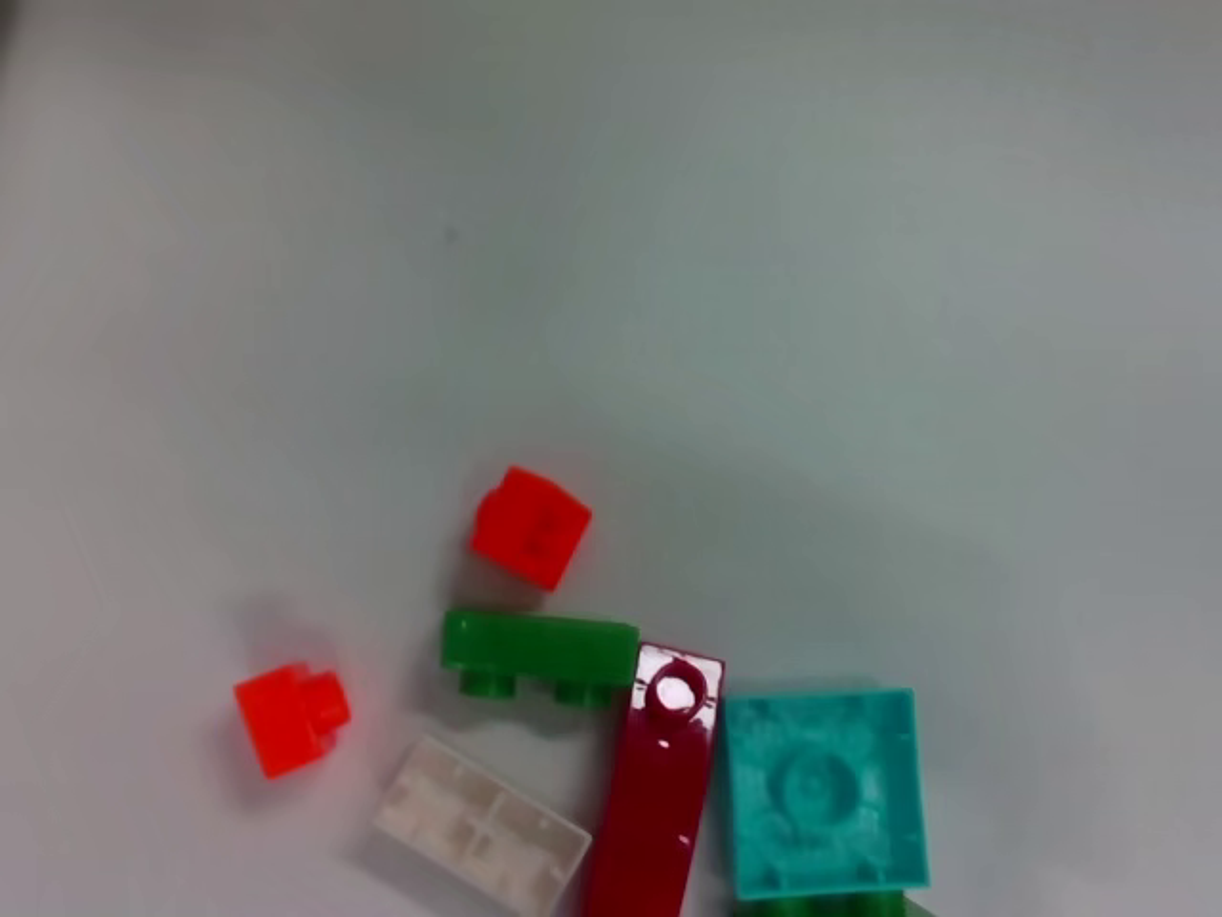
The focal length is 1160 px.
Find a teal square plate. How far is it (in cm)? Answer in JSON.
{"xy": [823, 789], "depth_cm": 19.2}
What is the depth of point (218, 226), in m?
0.20
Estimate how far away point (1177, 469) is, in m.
0.21
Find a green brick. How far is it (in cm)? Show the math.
Location: (539, 654)
Endpoints: (441, 649), (635, 668)
Span in the image = sqrt((635 - 441)^2 + (668 - 649)^2) = 195 px
Actual span ≈ 3.1 cm
Depth = focal length * actual span / span in the image = 1160 * 3.1 / 195 = 18.4 cm
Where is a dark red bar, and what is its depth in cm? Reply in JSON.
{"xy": [655, 795], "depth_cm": 18.9}
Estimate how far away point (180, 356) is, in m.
0.20
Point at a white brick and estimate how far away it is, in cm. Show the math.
Location: (478, 826)
Endpoints: (392, 776), (568, 884)
Span in the image = sqrt((568 - 392)^2 + (884 - 776)^2) = 206 px
Actual span ≈ 3.5 cm
Depth = focal length * actual span / span in the image = 1160 * 3.5 / 206 = 19.7 cm
